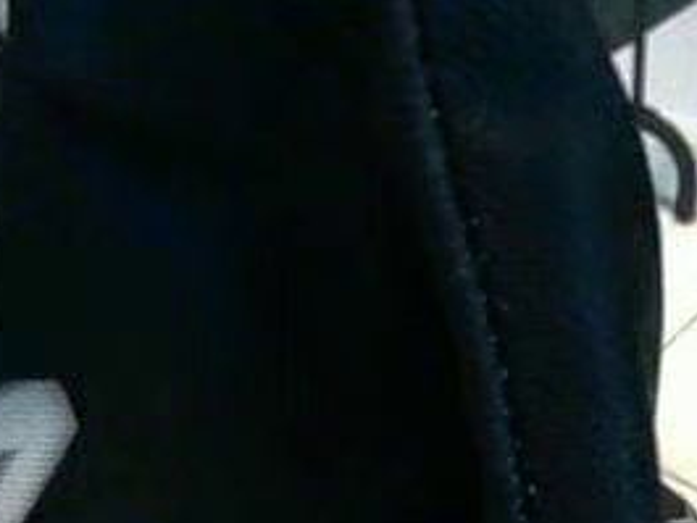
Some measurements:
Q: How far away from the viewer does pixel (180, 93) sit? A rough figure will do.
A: Approximately 0.09 metres
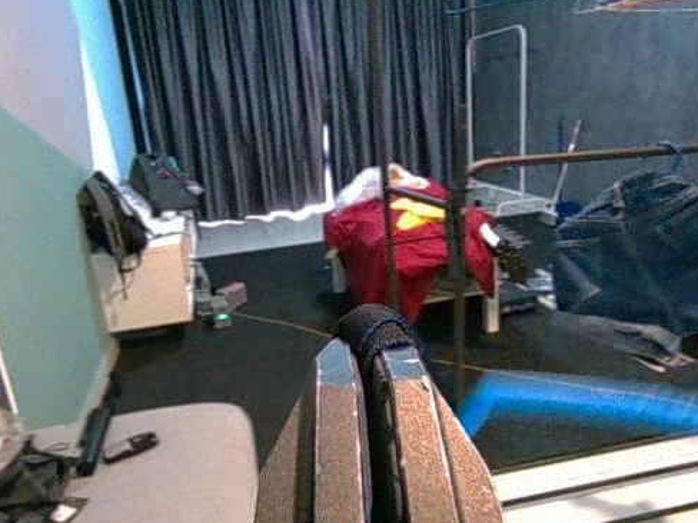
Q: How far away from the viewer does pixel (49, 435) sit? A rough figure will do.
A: Approximately 1.19 metres
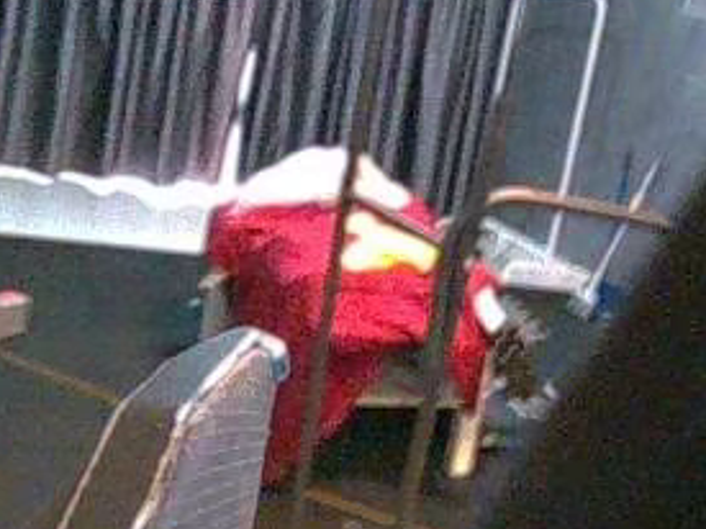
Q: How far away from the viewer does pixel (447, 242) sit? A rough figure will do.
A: Approximately 0.98 metres
